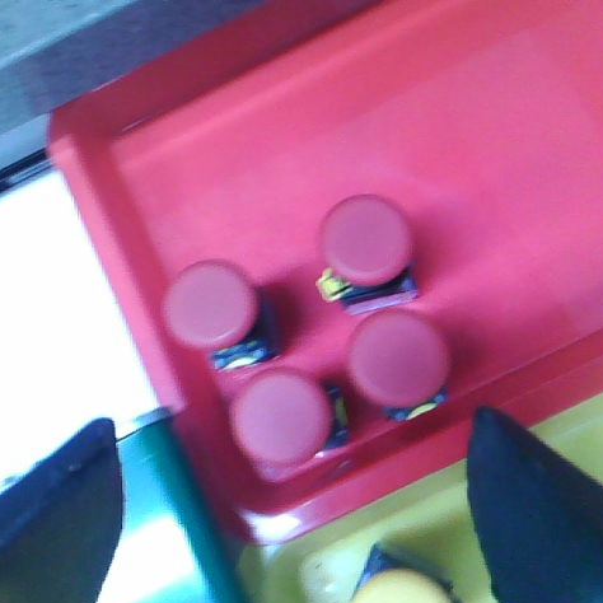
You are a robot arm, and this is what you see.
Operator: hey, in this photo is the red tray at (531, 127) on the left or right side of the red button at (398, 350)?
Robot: right
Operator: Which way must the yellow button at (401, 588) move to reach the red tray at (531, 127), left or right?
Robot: right
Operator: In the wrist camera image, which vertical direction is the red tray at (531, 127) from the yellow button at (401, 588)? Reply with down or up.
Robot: up
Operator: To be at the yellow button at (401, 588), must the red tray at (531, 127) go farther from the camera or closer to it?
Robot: closer
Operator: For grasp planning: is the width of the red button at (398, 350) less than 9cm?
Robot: yes
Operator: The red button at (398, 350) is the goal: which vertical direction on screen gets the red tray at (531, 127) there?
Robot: down
